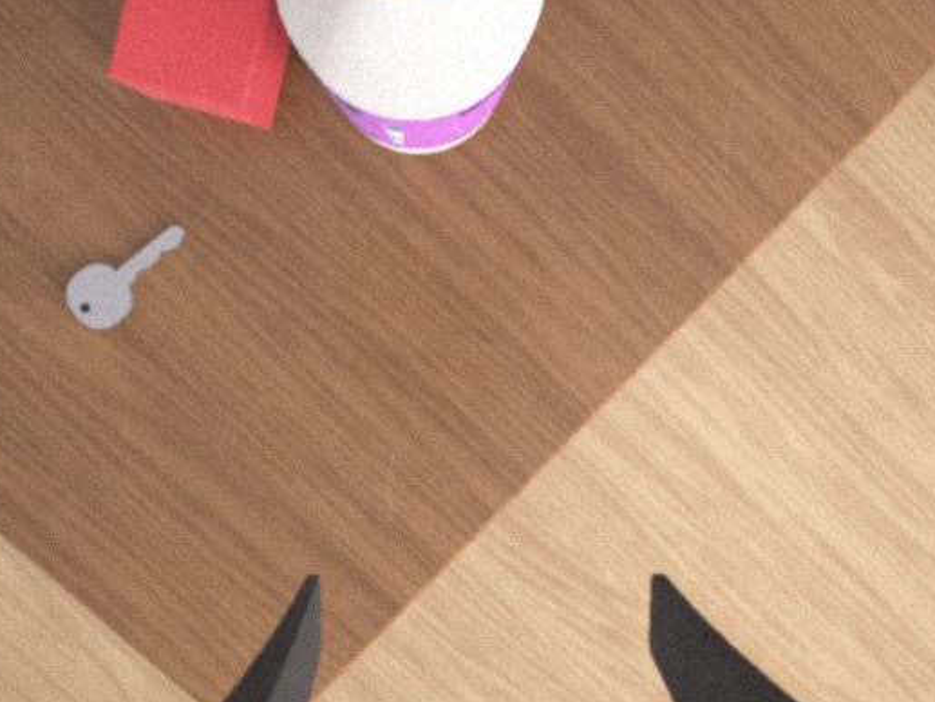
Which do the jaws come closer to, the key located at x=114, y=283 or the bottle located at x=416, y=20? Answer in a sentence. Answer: My pick is the bottle.
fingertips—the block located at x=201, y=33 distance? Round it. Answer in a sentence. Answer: Distance is 20cm.
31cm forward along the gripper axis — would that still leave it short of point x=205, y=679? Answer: No.
